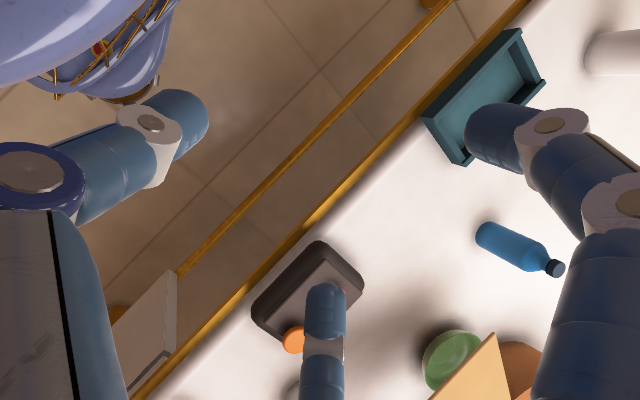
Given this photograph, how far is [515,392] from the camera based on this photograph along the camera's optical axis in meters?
0.84

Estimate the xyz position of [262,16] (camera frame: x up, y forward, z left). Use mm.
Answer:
(621, 1254, 195)

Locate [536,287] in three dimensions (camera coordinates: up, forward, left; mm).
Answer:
(-236, 997, -583)

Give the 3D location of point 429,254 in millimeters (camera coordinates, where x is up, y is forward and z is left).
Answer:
(-123, 833, -246)

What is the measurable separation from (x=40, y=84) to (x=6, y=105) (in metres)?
0.33

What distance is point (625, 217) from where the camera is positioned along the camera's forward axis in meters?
0.06

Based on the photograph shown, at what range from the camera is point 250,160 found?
1.38 metres

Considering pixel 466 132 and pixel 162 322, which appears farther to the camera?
pixel 162 322

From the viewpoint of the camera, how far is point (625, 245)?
0.06 m

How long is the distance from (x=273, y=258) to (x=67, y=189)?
691 mm

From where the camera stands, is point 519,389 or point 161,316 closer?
point 519,389

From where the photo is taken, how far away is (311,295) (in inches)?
6.37

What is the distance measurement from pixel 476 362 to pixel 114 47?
3.558ft

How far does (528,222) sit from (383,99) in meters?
0.79

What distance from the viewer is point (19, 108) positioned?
110.0cm

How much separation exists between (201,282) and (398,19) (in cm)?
127.2

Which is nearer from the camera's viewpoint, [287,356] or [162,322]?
[287,356]

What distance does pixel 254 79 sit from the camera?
130.3cm

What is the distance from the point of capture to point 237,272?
1493 mm

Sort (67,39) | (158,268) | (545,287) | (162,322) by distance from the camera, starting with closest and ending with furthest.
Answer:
(67,39)
(162,322)
(545,287)
(158,268)

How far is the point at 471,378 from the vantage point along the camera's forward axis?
708mm

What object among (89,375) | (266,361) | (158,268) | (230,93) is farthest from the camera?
(158,268)

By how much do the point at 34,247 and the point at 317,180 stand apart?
4.735ft
